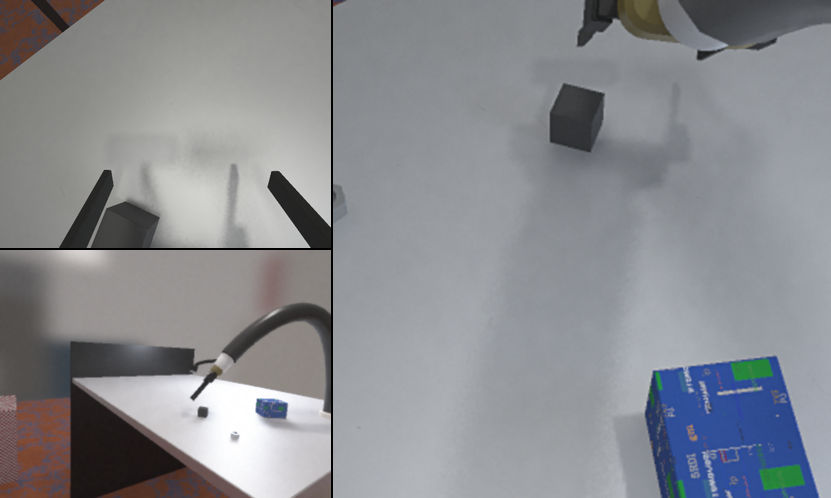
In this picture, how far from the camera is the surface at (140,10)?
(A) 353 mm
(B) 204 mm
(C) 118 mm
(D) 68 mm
(B) 204 mm
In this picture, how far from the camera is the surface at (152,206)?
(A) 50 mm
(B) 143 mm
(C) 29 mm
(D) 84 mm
(B) 143 mm
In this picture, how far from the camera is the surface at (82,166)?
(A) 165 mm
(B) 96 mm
(A) 165 mm
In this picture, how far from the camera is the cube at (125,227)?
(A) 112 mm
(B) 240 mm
(A) 112 mm
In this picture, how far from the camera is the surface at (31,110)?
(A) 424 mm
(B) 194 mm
(B) 194 mm
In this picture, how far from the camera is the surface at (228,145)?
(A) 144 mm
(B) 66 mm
(A) 144 mm
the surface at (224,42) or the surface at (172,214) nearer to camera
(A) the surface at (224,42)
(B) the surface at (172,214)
(B) the surface at (172,214)
